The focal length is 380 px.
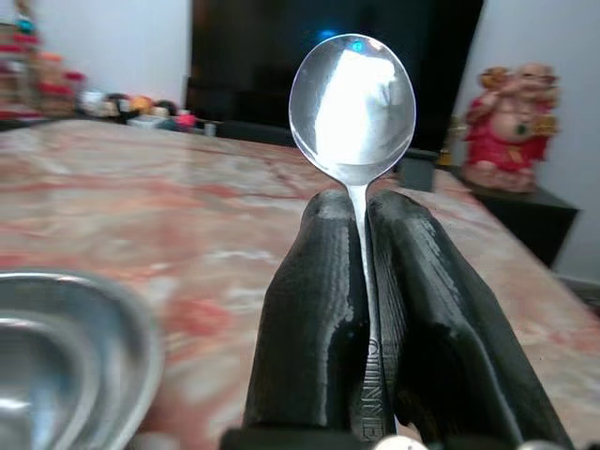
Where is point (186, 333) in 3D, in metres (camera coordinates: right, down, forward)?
(-0.079, 0.077, 0.262)

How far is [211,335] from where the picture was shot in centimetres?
26.3

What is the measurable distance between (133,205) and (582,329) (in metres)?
0.474

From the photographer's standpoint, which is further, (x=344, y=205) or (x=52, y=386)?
(x=52, y=386)

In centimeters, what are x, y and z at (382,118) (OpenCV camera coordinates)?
(2.6, -3.2, 11.8)

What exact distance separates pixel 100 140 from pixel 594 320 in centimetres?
81.0

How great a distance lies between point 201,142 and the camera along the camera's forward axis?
0.802m

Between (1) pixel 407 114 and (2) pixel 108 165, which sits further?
(2) pixel 108 165

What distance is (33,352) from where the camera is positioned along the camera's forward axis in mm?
187

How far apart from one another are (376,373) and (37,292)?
0.719 ft

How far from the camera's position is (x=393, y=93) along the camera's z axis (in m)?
0.119

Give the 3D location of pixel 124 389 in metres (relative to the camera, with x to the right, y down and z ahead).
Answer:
(-0.076, 0.073, 0.164)

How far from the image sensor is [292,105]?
4.76 inches

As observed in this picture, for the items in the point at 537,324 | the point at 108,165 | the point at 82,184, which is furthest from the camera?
the point at 108,165

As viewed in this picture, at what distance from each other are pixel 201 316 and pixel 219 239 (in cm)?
12.7

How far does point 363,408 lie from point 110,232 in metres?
0.369

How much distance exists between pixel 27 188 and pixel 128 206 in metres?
0.133

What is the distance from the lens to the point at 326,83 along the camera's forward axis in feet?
0.395

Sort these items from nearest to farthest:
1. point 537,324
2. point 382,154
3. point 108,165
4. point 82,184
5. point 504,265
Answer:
point 382,154
point 537,324
point 504,265
point 82,184
point 108,165

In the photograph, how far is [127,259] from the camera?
1.111 feet

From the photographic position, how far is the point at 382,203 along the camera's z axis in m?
0.089

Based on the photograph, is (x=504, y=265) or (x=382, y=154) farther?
(x=504, y=265)

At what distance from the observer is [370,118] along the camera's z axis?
0.388 feet
